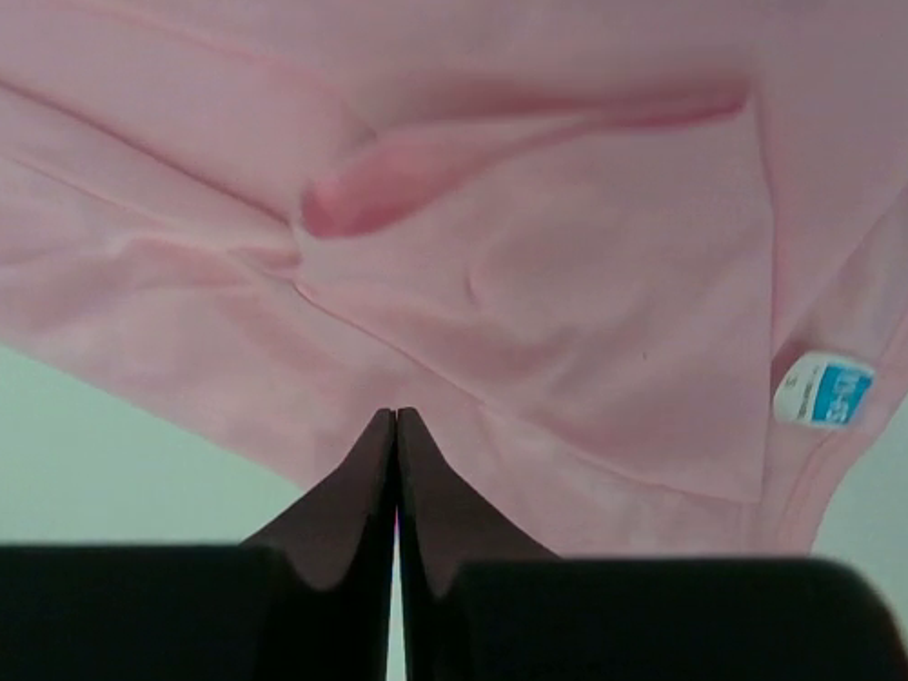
Q: distance between the pink cloth near column 536, row 171 and the small white label near column 823, row 389 in centimeters? Round it. Spell it out.
=> Twelve centimetres
narrower than 5 centimetres, the small white label? Reply YES or NO.
=> YES
What's the camera depth reading for the small white label in centimeters? Round it. Spell it out.
=> Twenty-three centimetres
Give the depth of the pink cloth relative to the camera. Use centimeters. Round it. Spell it out.
=> Twenty-four centimetres
